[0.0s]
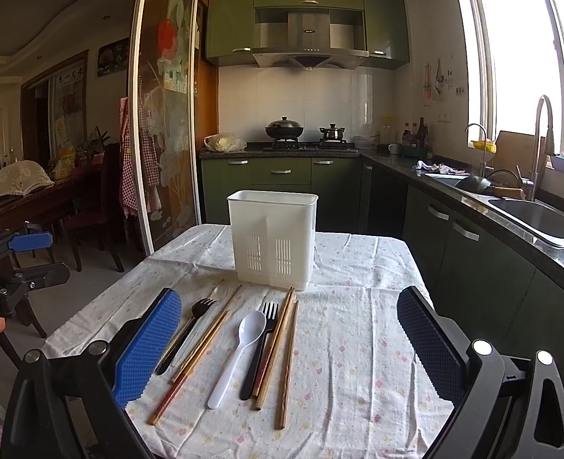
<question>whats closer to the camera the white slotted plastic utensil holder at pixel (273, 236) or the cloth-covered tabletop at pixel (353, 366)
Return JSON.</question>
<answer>{"answer": "cloth-covered tabletop"}</answer>
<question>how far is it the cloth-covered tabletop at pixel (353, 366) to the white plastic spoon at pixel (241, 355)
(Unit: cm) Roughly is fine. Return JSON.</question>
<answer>{"answer_cm": 14}</answer>
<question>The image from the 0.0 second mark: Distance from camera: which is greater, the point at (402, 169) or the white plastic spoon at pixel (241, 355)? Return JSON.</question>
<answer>{"answer": "point at (402, 169)"}</answer>
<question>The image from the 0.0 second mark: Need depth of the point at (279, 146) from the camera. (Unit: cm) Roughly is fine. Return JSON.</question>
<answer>{"answer_cm": 216}</answer>
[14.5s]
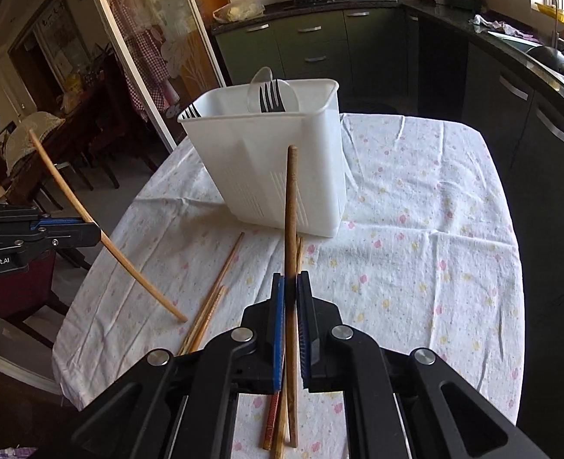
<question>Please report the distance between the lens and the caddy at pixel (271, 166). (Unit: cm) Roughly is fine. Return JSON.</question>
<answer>{"answer_cm": 23}</answer>
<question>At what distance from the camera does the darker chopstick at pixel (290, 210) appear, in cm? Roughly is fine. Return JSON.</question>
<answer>{"answer_cm": 14}</answer>
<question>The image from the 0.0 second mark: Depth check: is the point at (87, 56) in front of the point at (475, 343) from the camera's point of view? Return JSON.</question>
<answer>{"answer": false}</answer>
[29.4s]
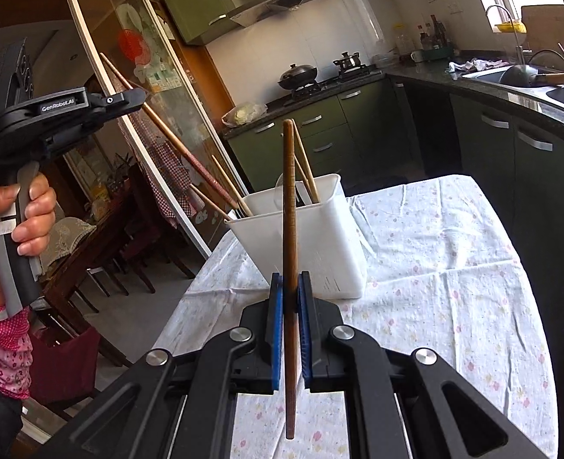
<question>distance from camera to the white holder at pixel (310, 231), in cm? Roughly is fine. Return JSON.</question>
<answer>{"answer_cm": 28}</answer>
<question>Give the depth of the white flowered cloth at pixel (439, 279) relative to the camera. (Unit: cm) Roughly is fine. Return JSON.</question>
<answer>{"answer_cm": 29}</answer>
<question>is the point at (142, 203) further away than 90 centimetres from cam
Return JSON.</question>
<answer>{"answer": true}</answer>
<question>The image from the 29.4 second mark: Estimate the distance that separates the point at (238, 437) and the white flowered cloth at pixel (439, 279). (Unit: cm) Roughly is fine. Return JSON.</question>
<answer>{"answer_cm": 31}</answer>
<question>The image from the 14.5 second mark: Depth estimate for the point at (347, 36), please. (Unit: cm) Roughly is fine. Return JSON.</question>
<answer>{"answer_cm": 133}</answer>
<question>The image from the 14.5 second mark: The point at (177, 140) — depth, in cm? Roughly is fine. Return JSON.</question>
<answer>{"answer_cm": 123}</answer>
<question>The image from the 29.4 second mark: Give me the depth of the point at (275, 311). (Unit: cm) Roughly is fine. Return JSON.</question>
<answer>{"answer_cm": 10}</answer>
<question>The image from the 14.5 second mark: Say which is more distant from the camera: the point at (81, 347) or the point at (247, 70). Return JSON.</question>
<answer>{"answer": "point at (247, 70)"}</answer>
